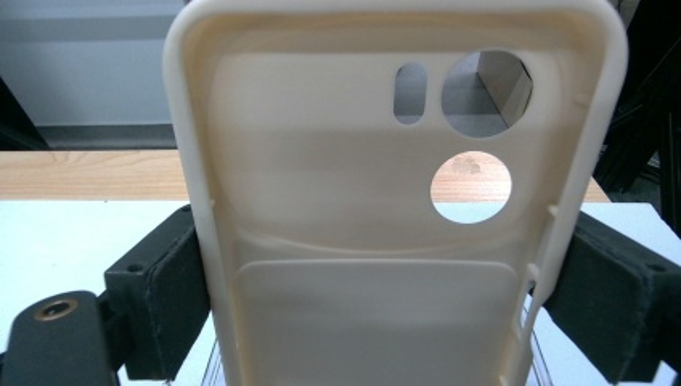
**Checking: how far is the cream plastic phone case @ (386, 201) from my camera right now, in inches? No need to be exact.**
3 in

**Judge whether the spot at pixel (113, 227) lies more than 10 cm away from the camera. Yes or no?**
yes

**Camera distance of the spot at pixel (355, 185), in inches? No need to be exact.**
3 in

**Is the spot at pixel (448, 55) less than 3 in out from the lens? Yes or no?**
yes

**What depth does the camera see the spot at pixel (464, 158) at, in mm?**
313 mm

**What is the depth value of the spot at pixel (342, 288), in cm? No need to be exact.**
8 cm

